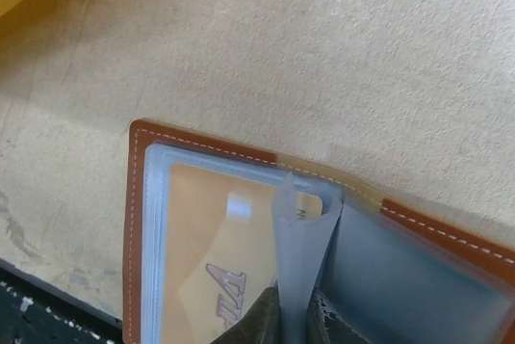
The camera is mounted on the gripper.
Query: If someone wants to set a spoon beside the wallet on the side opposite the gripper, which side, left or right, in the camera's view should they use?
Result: right
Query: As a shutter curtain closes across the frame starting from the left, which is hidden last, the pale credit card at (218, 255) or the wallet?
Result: the wallet
